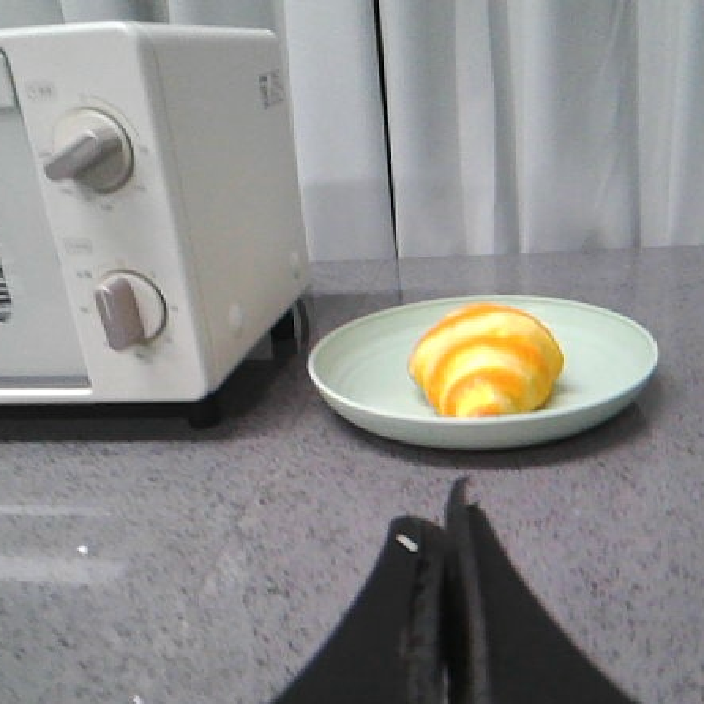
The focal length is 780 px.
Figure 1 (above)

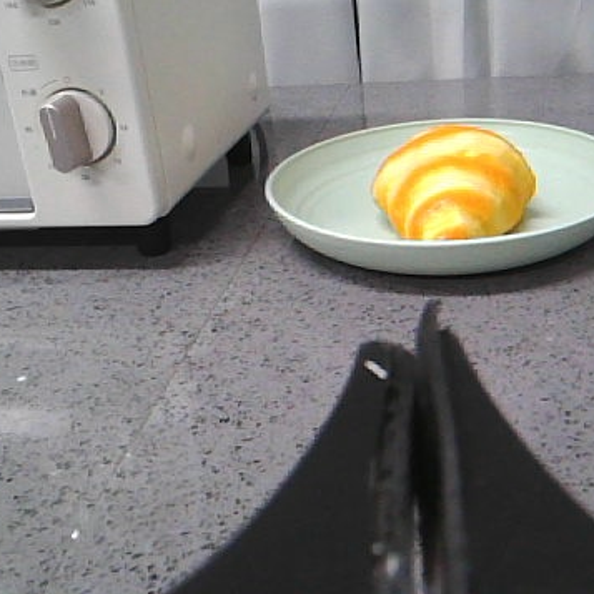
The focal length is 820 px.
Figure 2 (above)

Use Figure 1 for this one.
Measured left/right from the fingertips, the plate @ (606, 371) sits 10 centimeters right.
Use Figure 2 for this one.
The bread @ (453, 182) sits 28 centimeters from the gripper's fingertips.
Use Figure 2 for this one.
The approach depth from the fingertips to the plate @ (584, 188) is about 33 centimeters.
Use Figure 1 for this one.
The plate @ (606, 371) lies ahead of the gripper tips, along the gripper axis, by 32 centimeters.
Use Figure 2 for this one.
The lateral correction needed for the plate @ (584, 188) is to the right.
